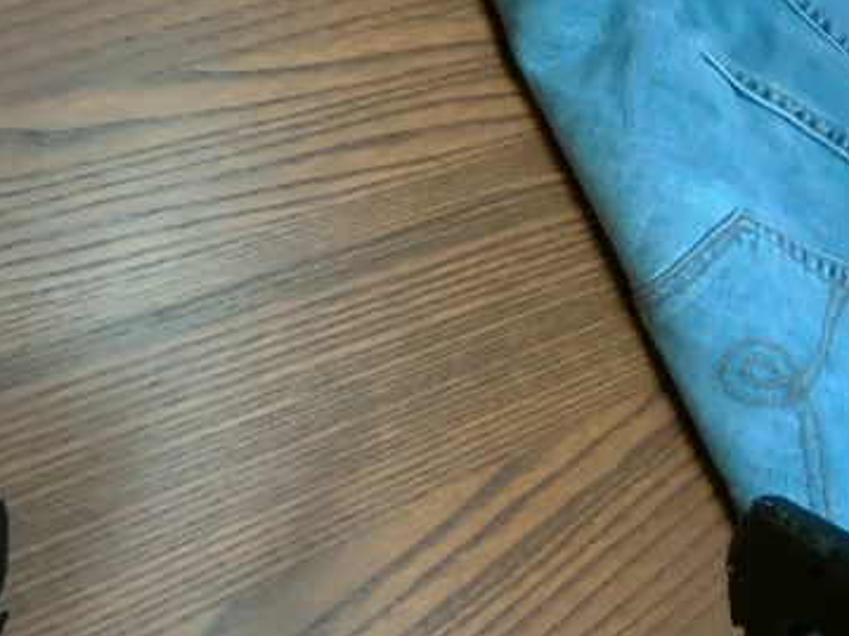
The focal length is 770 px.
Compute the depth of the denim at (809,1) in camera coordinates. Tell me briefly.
Looks like 34.1 centimetres.

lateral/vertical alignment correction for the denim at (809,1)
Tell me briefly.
That's 19.5 centimetres right and 2.3 centimetres up.

